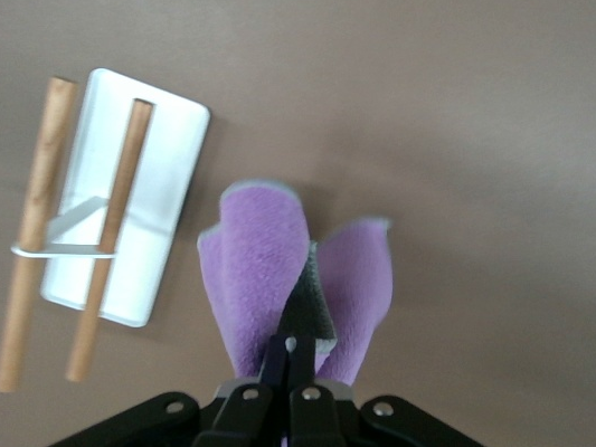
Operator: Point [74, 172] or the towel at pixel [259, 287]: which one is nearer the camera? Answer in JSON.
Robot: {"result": "towel at pixel [259, 287]"}
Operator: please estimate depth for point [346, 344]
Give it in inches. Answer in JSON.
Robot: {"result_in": 7.6}
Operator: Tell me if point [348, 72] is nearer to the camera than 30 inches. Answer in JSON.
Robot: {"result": true}
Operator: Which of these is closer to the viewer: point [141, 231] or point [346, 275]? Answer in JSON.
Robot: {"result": "point [346, 275]"}
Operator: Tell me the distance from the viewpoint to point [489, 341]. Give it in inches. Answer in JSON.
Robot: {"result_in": 18.1}
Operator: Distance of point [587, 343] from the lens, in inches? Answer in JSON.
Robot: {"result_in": 18.1}
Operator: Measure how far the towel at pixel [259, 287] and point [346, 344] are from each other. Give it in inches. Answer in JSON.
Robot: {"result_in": 2.0}
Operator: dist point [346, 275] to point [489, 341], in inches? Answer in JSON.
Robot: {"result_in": 12.5}
